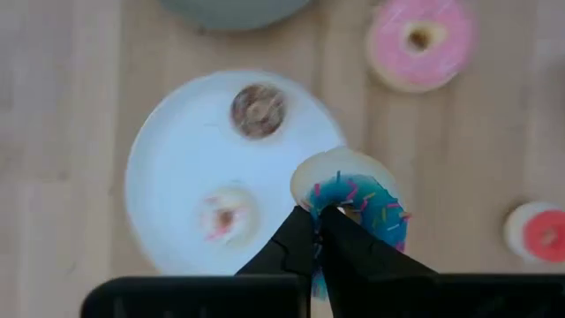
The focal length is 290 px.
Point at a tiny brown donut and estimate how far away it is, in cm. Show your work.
Position in the image: (257, 109)
Edges: (230, 111), (285, 111)
Apparent size = 285 - 230 = 55 px
Actual size ≈ 4.9 cm
Distance from the camera = focal length × actual size / apparent size = 290 × 4.9 / 55 = 25.8 cm
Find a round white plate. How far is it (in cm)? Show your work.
Position in the image: (177, 150)
Edges: (146, 255), (288, 79)
Apparent size = √((288 - 146)² + (255 - 79)²) = 226 px
Actual size ≈ 20.4 cm
Distance from the camera = focal length × actual size / apparent size = 290 × 20.4 / 226 = 26.2 cm
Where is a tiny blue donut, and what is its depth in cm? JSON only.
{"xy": [357, 202], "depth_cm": 10.5}
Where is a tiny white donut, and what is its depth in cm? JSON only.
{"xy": [222, 215], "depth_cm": 25.7}
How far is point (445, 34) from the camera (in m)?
0.239
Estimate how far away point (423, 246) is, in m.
0.262
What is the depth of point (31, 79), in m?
0.282
